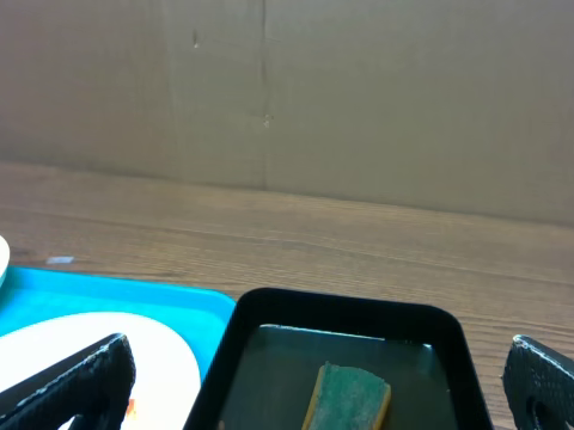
<question>Which is farther out, the spot at pixel (355,404) or the spot at pixel (390,274)?</question>
<answer>The spot at pixel (390,274)</answer>
<question>Say the depth of the spot at pixel (301,48). Report lengths in cm.</question>
<answer>54.1 cm</answer>
<question>I need to know: is the spot at pixel (196,306) over 89 cm from the camera? (yes/no)</question>
<answer>No</answer>
<question>How far does the spot at pixel (43,386) lie from the point of view of this shot in cm?</question>
<answer>7.0 cm</answer>
<question>Which is farther out, the spot at pixel (493,324) or the spot at pixel (565,169)?</question>
<answer>The spot at pixel (565,169)</answer>
